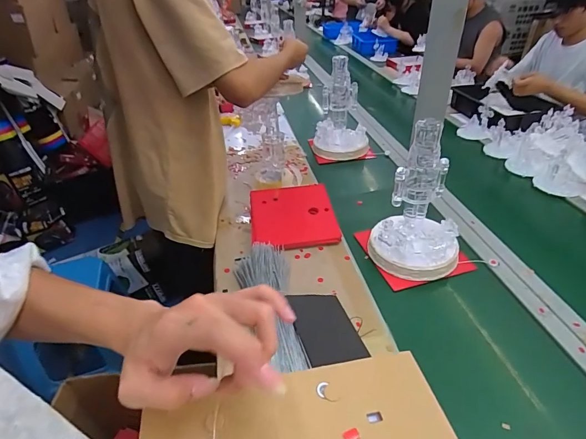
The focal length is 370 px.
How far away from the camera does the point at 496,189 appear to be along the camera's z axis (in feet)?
4.029

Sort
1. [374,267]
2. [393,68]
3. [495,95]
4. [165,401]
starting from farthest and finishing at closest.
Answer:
[393,68]
[495,95]
[374,267]
[165,401]

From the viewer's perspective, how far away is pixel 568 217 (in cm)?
104.0

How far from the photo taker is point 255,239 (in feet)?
3.072

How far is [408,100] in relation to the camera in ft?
6.088

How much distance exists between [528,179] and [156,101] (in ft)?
3.639

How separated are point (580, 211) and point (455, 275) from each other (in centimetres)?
49.0

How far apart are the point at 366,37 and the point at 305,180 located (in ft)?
6.081

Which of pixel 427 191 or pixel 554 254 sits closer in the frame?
pixel 427 191

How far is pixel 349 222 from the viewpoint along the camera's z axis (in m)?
1.067

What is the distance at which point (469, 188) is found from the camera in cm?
130.2

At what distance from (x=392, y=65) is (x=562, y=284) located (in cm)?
178.5

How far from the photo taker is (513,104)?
1.609 metres

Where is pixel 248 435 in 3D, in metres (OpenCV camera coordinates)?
(-0.031, 0.153, 0.259)

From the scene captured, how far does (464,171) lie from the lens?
52.49 inches

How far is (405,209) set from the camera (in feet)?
2.781

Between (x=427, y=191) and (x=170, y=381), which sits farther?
(x=427, y=191)

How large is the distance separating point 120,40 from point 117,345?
0.675 meters

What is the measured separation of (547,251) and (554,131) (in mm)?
418

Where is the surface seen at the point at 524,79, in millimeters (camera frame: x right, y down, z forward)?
(907, -548, 1430)

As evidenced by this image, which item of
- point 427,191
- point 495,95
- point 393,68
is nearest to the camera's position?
point 427,191

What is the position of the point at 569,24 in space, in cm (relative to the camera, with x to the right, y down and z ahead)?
(108.0, -76.3, 142.6)

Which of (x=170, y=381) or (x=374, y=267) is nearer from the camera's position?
(x=170, y=381)
